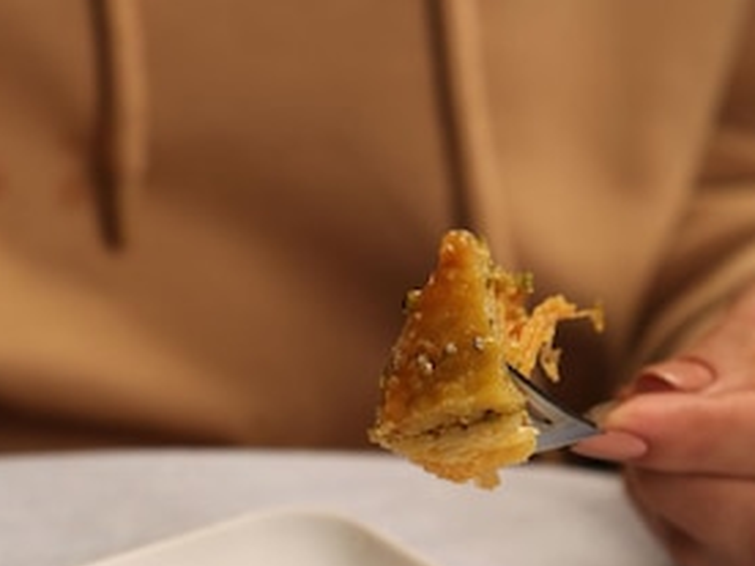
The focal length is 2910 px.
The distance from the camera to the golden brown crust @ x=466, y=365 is 46.9 cm.
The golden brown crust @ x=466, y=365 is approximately 2.6 cm in width.
